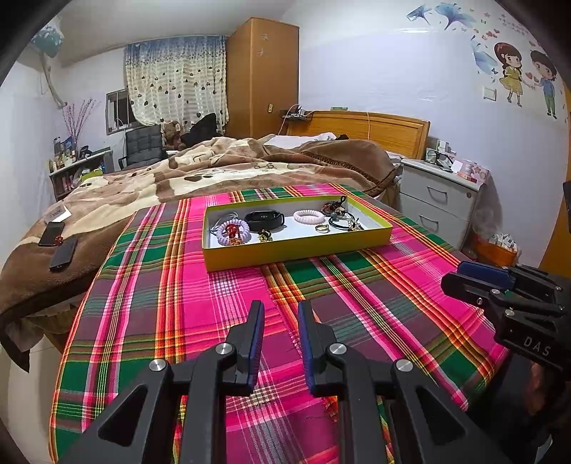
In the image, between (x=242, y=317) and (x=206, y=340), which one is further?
(x=242, y=317)

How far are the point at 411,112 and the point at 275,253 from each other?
59.45 inches

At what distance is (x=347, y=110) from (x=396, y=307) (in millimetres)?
1841

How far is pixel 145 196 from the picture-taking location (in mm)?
704

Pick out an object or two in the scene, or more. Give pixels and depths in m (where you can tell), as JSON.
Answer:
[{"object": "gold ring", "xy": [322, 228]}, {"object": "pink coil bracelet", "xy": [309, 216]}, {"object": "shallow yellow tray", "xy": [296, 250], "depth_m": 0.283}, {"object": "black band", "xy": [266, 220]}]

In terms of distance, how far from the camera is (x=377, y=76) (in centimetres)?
115.3

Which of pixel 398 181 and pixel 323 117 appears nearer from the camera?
pixel 398 181

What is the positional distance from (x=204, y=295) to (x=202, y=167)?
106.6cm

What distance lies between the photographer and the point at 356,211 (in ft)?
1.340

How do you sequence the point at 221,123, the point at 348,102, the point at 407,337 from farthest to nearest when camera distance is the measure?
the point at 221,123 > the point at 348,102 > the point at 407,337

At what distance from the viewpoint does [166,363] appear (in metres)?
0.065

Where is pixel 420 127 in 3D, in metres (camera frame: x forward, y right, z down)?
(1.008, 0.854, -0.755)

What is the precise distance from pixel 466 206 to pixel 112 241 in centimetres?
125.5

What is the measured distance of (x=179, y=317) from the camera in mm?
199

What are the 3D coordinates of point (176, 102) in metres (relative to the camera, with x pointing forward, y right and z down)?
(1.962, -1.283, -1.769)

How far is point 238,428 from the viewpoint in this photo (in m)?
0.112

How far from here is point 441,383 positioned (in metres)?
0.127

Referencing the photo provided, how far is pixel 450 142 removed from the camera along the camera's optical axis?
93.0cm
